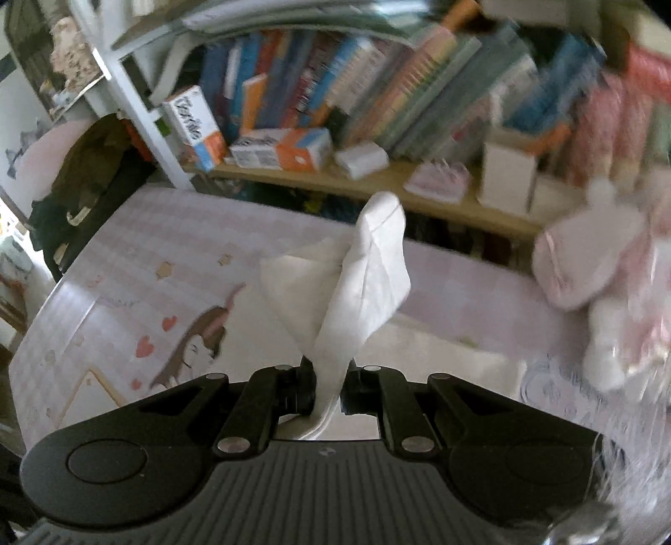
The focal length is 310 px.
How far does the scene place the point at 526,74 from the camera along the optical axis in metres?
0.198

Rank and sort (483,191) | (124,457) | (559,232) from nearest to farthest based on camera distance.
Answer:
1. (124,457)
2. (559,232)
3. (483,191)

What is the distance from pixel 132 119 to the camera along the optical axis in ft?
1.425

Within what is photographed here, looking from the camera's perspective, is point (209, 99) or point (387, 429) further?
point (209, 99)

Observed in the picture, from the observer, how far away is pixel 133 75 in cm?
40.1

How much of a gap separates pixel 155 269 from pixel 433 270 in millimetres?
390

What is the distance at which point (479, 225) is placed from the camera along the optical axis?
29.3cm

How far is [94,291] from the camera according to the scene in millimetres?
453

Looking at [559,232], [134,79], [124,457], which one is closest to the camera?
[124,457]

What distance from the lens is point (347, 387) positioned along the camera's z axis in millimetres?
93

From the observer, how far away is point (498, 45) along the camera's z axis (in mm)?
193

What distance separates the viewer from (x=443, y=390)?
0.075 meters

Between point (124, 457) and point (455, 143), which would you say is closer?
point (124, 457)

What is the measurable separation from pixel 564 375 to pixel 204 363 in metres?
0.356

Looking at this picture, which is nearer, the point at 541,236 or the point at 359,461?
the point at 359,461

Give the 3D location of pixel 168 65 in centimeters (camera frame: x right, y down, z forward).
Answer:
(-24.4, -33.5, 36.1)

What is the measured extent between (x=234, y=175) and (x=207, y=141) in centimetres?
7.8

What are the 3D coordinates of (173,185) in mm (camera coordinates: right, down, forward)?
(-328, -205, 604)

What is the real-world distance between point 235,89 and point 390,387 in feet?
1.555

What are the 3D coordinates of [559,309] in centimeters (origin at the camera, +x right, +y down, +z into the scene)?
(22.8, 2.9, 24.1)

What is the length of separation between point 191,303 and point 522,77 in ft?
1.465

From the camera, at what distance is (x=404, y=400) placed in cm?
7.1

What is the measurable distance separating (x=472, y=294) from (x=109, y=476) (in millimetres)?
305
